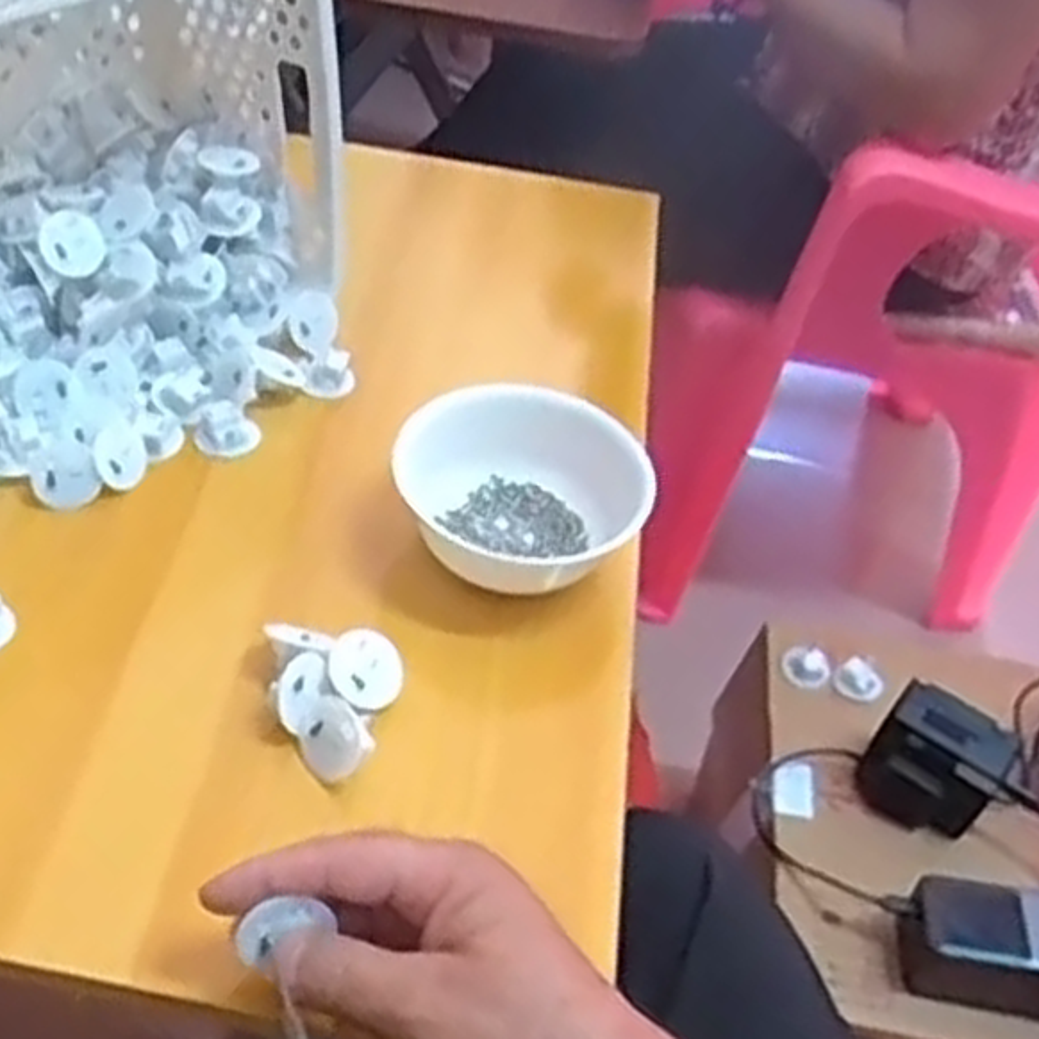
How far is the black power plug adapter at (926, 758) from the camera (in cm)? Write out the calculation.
Endpoints: (878, 726), (1004, 798)
Physical span ≈ 9.2 cm
Span in pixels = √((1004 − 878)² + (798 − 726)²) = 145 px
Focal length ≈ 1310 px
Distance from the camera = focal length × physical span / span in pixels = 1310 × 9.2 / 145 = 83.1 cm
